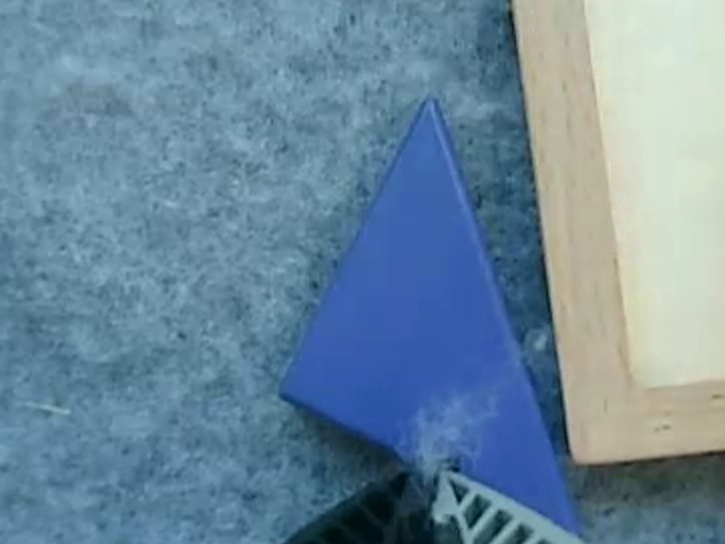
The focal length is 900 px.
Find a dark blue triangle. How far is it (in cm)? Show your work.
Position in the image: (420, 324)
Endpoints: (282, 387), (507, 313)
Span in pixels = √((507 − 282)² + (387 − 313)²) = 237 px
True span ≈ 3.2 cm
Distance from the camera = focal length × true span ÷ span in pixels = 900 × 3.2 ÷ 237 = 12.2 cm
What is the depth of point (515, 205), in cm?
13.1
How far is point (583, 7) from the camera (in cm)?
12.8
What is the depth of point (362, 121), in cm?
13.3
